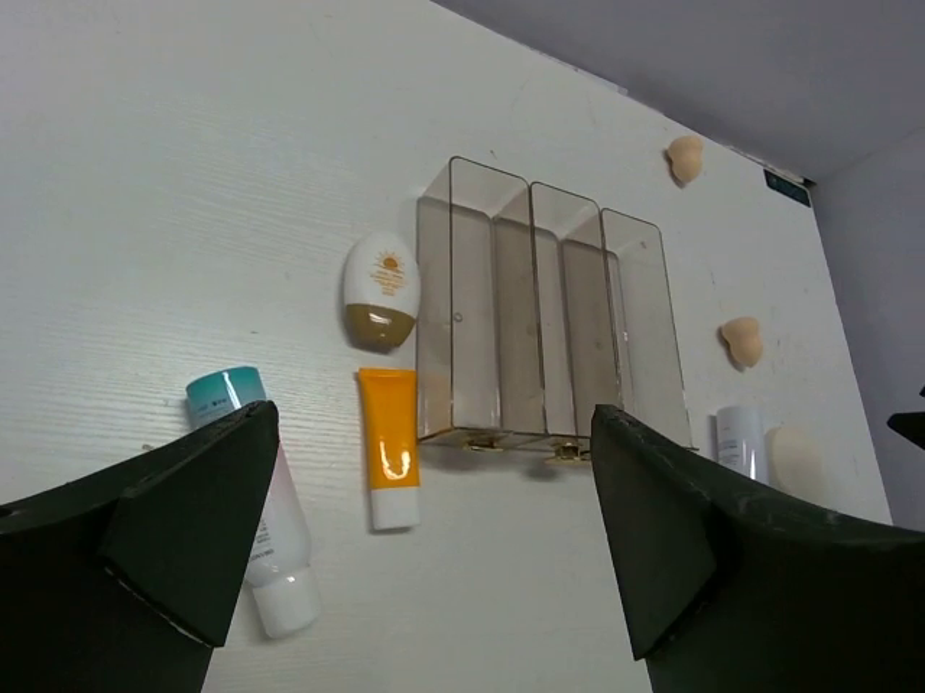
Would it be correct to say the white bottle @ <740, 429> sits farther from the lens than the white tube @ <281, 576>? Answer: yes
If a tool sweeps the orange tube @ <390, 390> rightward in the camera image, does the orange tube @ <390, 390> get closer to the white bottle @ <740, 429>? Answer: yes
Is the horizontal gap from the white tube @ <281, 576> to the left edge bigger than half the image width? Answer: no
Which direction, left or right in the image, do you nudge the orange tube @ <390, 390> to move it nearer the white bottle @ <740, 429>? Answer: right
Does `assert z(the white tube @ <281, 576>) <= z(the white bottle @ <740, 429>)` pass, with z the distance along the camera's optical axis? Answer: yes
